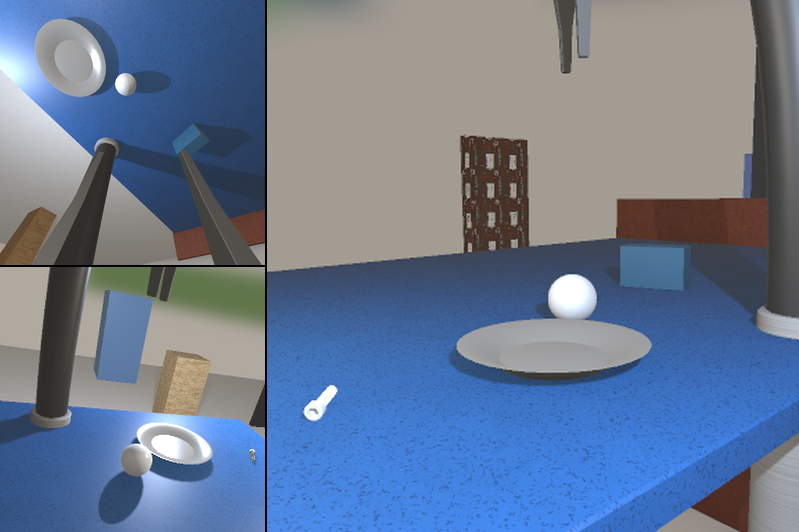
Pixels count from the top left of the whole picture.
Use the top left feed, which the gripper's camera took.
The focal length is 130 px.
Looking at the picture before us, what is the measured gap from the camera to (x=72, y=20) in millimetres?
312

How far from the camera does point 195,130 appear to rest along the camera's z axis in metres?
0.400

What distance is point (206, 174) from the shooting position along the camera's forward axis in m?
0.554

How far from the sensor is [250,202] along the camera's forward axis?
25.69 inches

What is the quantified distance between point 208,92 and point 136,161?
0.357 m

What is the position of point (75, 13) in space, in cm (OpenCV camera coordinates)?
(-12.8, -27.1, 30.6)

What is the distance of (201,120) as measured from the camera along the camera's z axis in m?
0.423

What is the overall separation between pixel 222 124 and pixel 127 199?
6.765 feet

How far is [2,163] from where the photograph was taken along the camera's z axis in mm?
1796

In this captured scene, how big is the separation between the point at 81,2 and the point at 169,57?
0.234 metres

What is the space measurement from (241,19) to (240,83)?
15.2 cm

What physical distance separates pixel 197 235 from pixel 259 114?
0.794m

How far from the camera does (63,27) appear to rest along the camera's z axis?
12.16 inches

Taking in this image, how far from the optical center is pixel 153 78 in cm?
36.5

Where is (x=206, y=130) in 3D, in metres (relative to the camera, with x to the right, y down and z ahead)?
(0.264, -0.008, 0.442)

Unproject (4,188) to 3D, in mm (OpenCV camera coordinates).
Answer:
(-1895, 839, 2074)

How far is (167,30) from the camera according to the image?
0.308 m

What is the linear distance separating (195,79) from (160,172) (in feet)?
1.271
